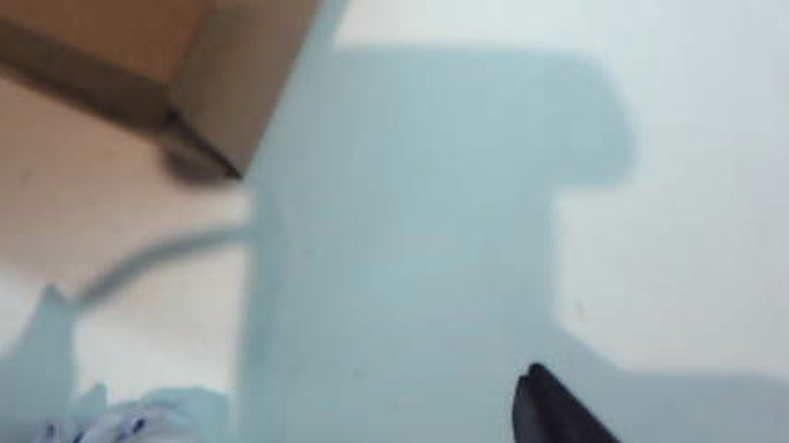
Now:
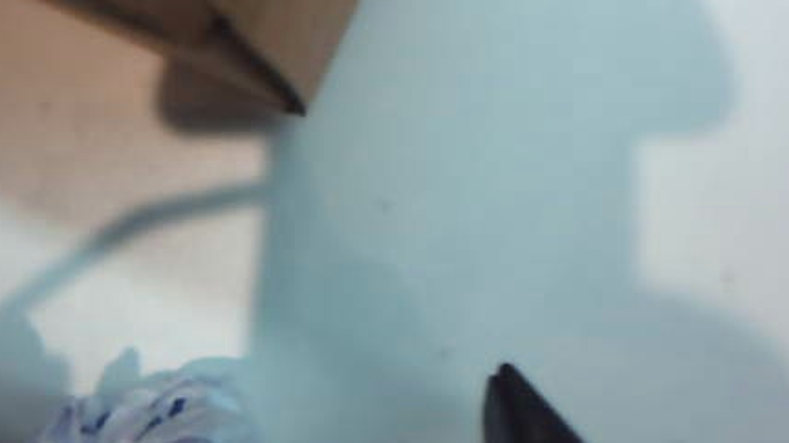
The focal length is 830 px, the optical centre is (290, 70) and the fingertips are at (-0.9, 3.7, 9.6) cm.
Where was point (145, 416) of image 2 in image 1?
[113, 433]
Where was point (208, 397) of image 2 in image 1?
[164, 417]
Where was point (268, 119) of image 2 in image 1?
[217, 182]
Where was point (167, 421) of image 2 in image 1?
[131, 436]
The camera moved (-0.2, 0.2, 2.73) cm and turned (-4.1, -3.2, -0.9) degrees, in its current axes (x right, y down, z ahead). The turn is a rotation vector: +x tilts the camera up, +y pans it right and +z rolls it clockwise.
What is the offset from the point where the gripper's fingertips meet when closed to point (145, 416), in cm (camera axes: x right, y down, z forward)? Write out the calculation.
In image 1: (113, 433)
Lens distortion: small
Without the rotation = (113, 433) rotated by (4.1, 3.2, 0.9) degrees = (160, 359)
Parallax in y = 359 - 416 = -57 px
Pixels from centre = 359 - 70 = 289 px
Depth = (focal length × move down - pixels from centre × move ahead) / parallax = (830 × 0.2 - 289 × 2.73) / (-57) = (166 - 788.97) / (-57) = -622.97 / (-57) = 10.9 cm
Right of the camera = (x - centre x) × depth / focal length = (145 - 290) × 10.9 / 830 = -1.9 cm
Down from the camera = (y - centre y) × depth / focal length = (416 - 70) × 10.9 / 830 = 4.5 cm
Offset = (right, down, depth) - fingertips = (-1.9, 4.5, 10.9) - (-0.9, 3.7, 9.6) = (-1.0, 0.8, 1.3) cm
Would closing now pinch that exact spot? maybe
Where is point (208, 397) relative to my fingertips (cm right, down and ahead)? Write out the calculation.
In image 1: (164, 417)
Lens distortion: small
Without the rotation = (164, 417) rotated by (4.1, 3.2, 0.9) degrees = (209, 345)
Parallax in y = 345 - 397 = -52 px
Pixels from centre = 345 - 70 = 275 px
Depth = (focal length × move down - pixels from centre × move ahead) / parallax = (830 × 0.2 - 275 × 2.73) / (-52) = (166 - 750.75) / (-52) = -584.75 / (-52) = 11.2 cm
Right of the camera = (x - centre x) × depth / focal length = (208 - 290) × 11.2 / 830 = -1.1 cm
Down from the camera = (y - centre y) × depth / focal length = (397 - 70) × 11.2 / 830 = 4.4 cm
Offset = (right, down, depth) - fingertips = (-1.1, 4.4, 11.2) - (-0.9, 3.7, 9.6) = (-0.2, 0.7, 1.6) cm
Would closing now pinch that exact spot? maybe
